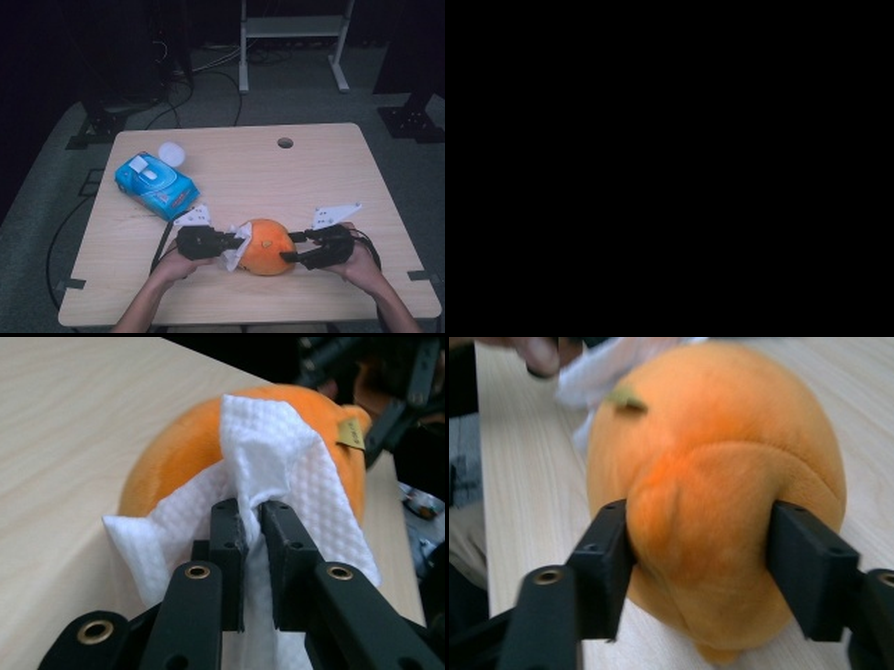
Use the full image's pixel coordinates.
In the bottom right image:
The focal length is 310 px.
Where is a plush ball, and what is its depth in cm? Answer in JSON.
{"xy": [710, 505], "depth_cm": 8.3}
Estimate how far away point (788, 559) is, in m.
0.083
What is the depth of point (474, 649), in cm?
6.0
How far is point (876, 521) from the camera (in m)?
0.180
